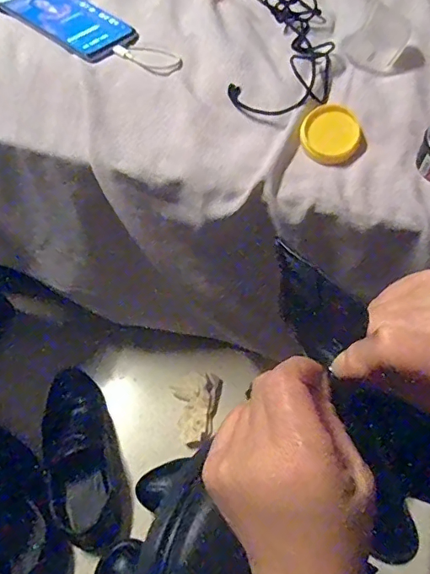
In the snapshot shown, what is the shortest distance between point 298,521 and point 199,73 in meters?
0.430

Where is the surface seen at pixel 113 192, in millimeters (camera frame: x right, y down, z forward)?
(-106, -100, 512)

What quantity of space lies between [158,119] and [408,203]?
0.257 meters

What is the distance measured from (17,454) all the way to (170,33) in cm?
64.7

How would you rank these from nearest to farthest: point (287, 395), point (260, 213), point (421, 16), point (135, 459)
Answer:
point (287, 395) < point (260, 213) < point (421, 16) < point (135, 459)

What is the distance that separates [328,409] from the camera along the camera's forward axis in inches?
9.57

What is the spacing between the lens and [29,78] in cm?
50.5

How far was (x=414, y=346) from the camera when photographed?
0.731 feet

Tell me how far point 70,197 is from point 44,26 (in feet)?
0.603

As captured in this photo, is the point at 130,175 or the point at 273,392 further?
the point at 130,175

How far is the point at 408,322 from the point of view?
0.771 ft

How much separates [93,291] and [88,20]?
0.355 m

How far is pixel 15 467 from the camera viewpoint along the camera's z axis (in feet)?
2.528

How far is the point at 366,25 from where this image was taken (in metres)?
0.477

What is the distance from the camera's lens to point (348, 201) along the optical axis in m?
0.449

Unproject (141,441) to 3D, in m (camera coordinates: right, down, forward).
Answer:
(-0.120, 0.252, 0.809)

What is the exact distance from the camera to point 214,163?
474 mm

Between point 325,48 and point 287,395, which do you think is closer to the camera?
point 287,395

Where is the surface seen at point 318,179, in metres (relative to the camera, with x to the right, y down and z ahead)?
(0.099, -0.103, 0.457)

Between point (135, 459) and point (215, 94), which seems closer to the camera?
point (215, 94)

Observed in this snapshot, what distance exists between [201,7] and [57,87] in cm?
18.5

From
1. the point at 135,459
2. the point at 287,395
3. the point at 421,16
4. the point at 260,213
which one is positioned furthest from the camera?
the point at 135,459

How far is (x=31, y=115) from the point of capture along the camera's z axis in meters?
0.502
